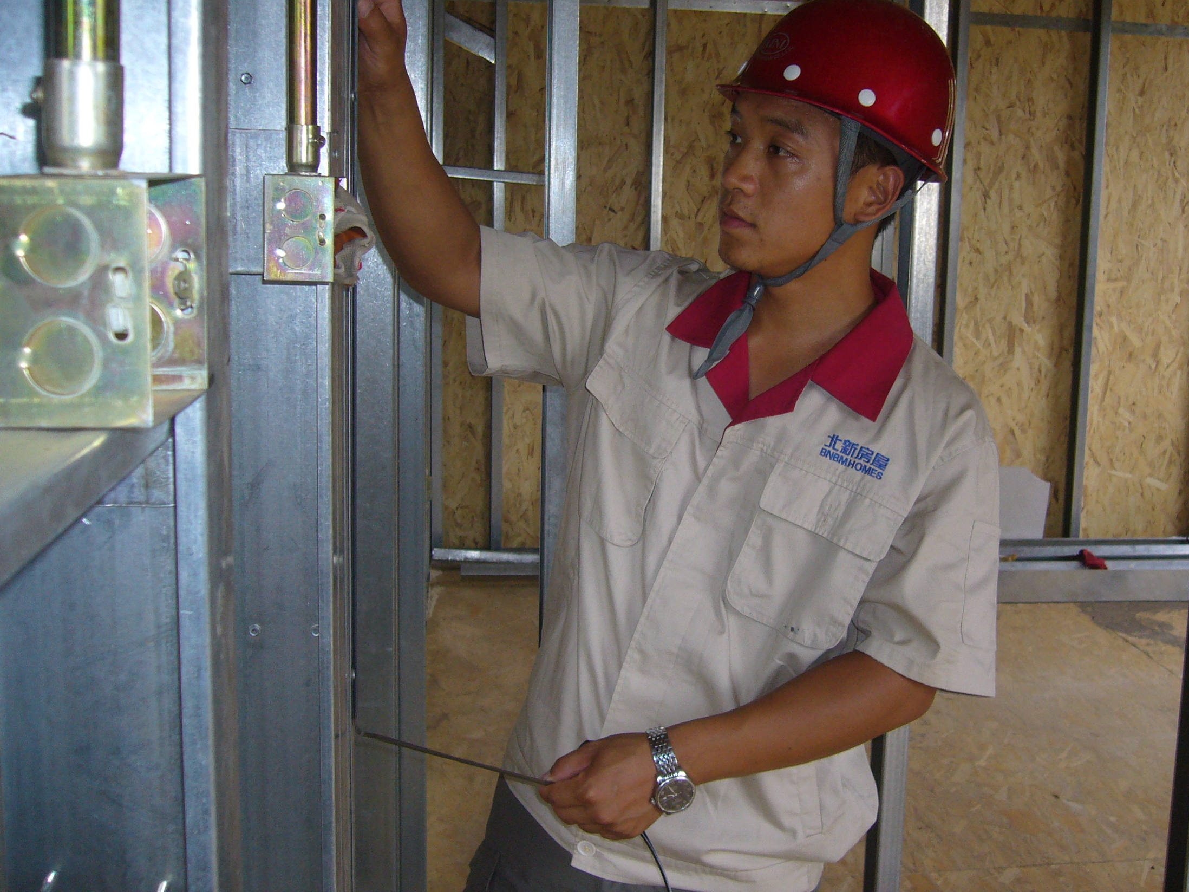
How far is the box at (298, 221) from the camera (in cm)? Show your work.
Endpoints: (299, 174), (297, 281)
Physical span: about 8.0 cm
Apparent span = sqrt((299 - 297)^2 + (281 - 174)^2) = 107 px
Focal length: about 1400 px
Depth = focal length * physical span / apparent span = 1400 * 8.0 / 107 = 104.7 cm
